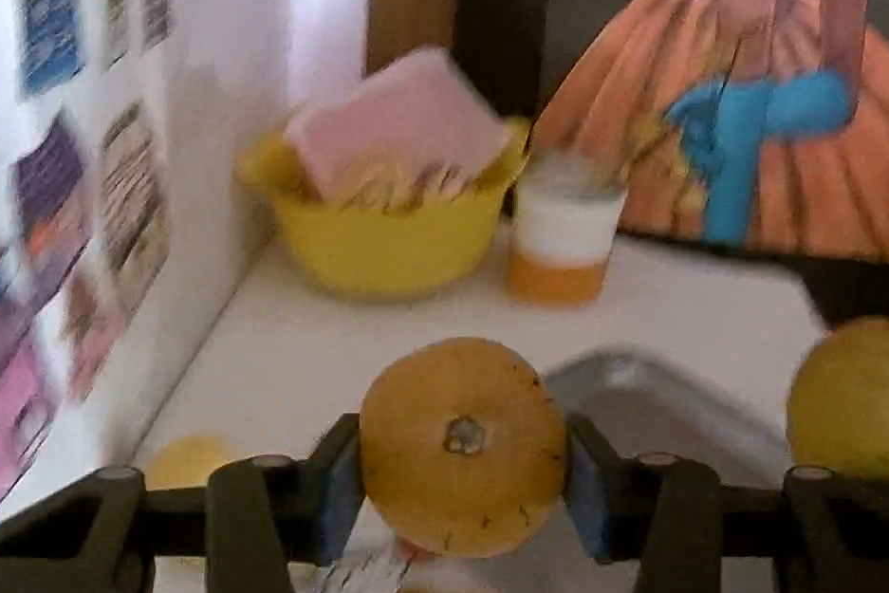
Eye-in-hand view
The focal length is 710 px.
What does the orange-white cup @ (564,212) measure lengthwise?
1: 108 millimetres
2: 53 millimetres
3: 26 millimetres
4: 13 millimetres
1: 108 millimetres
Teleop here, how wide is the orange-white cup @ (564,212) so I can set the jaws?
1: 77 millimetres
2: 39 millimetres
1: 77 millimetres
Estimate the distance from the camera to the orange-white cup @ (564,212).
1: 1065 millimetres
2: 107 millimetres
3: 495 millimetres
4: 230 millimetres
3: 495 millimetres
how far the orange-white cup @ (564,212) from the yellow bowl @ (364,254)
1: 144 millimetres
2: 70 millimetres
1: 144 millimetres
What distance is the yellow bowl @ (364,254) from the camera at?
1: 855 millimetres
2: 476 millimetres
2: 476 millimetres
